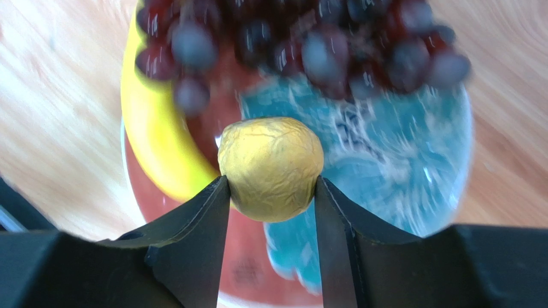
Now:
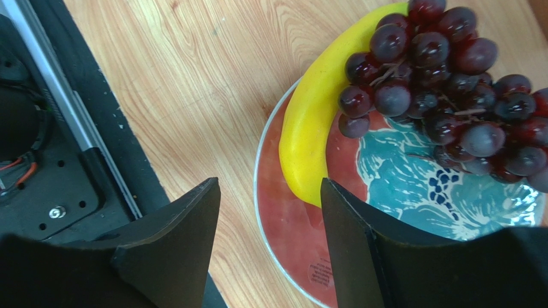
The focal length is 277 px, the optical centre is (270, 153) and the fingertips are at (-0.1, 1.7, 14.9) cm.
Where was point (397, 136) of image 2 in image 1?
[282, 91]
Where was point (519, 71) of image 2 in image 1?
out of view
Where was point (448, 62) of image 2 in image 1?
out of view
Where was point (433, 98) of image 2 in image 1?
[265, 27]
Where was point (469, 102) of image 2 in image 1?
[307, 15]
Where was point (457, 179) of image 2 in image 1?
[368, 115]
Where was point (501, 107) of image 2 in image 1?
[352, 7]
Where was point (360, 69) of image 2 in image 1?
[150, 25]
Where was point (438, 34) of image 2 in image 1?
out of view
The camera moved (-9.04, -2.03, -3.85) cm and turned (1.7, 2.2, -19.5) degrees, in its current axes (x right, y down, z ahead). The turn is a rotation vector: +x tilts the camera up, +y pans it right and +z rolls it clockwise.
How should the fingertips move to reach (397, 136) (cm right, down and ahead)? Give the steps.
Same point in image 1: (282, 91)
Lens distortion: small
With the camera's turn undone = (282, 91) rotated by (-1.7, -2.2, 19.5) degrees = (290, 105)
Disparity in x = 290 - 397 = -107 px
Pixels from centre = 290 - 270 = 20 px
Depth = (focal length * move right - pixels from centre * move ahead) / disparity = (277 * (-9.04) - 20 * (-3.85)) / (-107) = (-2504.08 - (-77)) / (-107) = -2427.08 / (-107) = 22.7 cm
Right of the camera = (x - centre x) * depth / focal length = (397 - 270) * 22.7 / 277 = 10.4 cm
Down from the camera = (y - centre y) * depth / focal length = (136 - 153) * 22.7 / 277 = -1.4 cm
Offset = (right, down, depth) - fingertips = (10.4, -1.4, 22.7) - (-0.1, 1.7, 14.9) = (10.5, -3.1, 7.8) cm
Would the fingertips close on that exact spot? no
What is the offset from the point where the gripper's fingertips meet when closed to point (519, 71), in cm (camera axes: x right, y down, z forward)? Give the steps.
Same point in image 1: out of view, so can't triangulate
Estimated depth: about 23.3 cm
Right of the camera: about 21.2 cm
Down from the camera: about -7.0 cm
Offset = (right, down, depth) - fingertips = (21.2, -7.0, 23.3) - (-0.1, 1.7, 14.9) = (21.3, -8.7, 8.4) cm
Would the fingertips close on that exact spot? no
